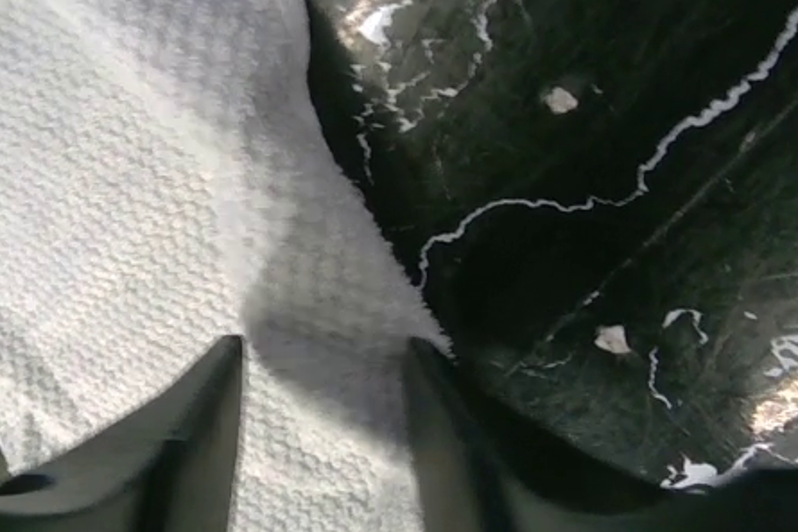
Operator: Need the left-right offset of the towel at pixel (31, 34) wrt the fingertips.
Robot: 71 mm to the left.
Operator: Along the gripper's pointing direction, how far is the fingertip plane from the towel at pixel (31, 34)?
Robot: Approximately 70 mm.
